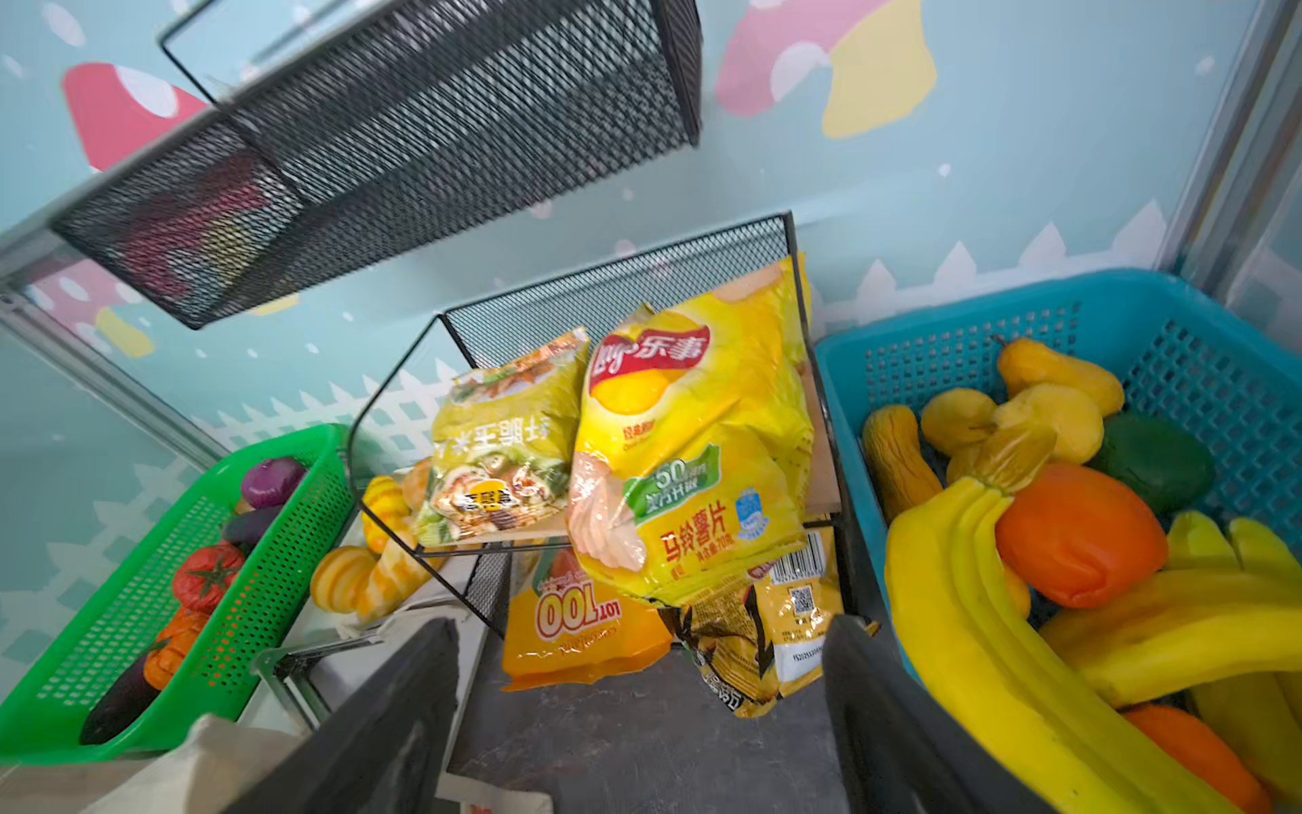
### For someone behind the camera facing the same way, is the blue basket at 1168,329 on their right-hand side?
Yes.

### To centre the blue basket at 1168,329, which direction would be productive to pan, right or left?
Right.

